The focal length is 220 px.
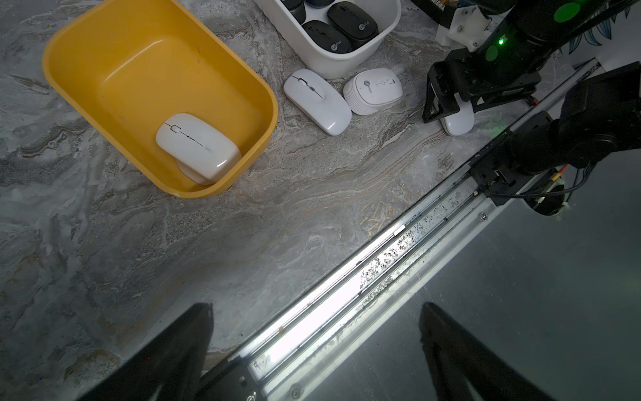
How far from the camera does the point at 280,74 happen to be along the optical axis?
0.351 meters

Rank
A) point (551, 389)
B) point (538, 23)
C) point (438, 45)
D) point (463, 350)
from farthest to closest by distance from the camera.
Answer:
point (438, 45) → point (551, 389) → point (538, 23) → point (463, 350)

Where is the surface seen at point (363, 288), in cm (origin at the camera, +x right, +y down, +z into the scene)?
(6.4, 12.4, 30.6)

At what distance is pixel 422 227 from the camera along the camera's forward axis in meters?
0.337

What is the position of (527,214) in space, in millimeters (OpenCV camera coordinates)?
(343, 36, 364)

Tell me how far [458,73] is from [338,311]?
335 millimetres

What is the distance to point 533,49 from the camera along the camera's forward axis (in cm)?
23.5

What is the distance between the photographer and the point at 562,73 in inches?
17.40

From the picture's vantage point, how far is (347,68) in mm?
338

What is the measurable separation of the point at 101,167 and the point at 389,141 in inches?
15.79

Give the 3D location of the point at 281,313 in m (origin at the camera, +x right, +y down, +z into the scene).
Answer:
(-0.044, 0.146, 0.285)

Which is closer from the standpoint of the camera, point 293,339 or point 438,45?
point 293,339

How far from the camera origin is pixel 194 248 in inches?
11.20

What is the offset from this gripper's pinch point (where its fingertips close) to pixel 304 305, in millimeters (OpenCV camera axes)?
(-15, 89, 196)

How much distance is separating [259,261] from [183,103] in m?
0.234

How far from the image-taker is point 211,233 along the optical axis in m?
0.291

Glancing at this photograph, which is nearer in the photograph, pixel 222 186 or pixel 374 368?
pixel 222 186

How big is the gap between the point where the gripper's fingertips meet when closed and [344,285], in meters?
0.223

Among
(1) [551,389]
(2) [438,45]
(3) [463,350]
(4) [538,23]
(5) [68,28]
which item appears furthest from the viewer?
(2) [438,45]

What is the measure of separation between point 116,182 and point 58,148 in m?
0.083

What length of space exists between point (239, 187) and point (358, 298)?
21.6cm

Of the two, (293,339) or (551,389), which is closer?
(293,339)

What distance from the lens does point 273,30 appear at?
0.365 meters

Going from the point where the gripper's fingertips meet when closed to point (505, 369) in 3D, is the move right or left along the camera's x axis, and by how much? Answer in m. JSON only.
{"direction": "right", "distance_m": 0.052}

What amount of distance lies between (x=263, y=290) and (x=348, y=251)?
0.398 feet

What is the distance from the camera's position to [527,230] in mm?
357

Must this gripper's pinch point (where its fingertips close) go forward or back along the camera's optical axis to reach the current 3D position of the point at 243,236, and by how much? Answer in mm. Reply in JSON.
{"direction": "forward", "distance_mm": 201}
